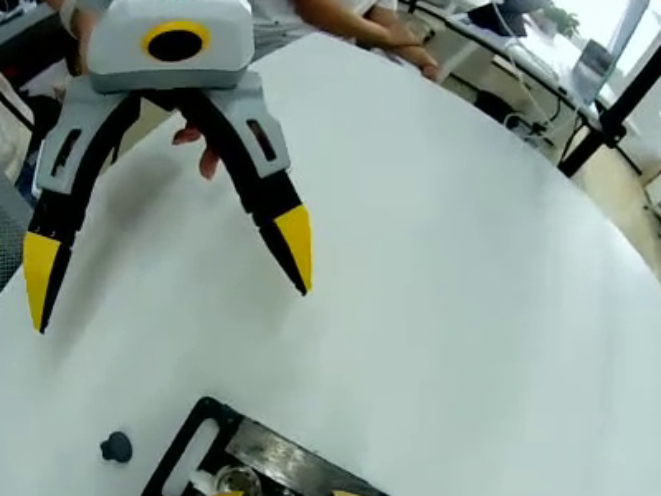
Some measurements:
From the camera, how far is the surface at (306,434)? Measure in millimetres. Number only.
189

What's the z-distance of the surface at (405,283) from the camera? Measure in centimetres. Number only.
26.5

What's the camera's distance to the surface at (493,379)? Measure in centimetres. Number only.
24.1

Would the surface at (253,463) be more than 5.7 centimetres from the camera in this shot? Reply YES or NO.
YES

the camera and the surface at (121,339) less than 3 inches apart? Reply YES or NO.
NO

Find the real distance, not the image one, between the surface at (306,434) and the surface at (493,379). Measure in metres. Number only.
0.155

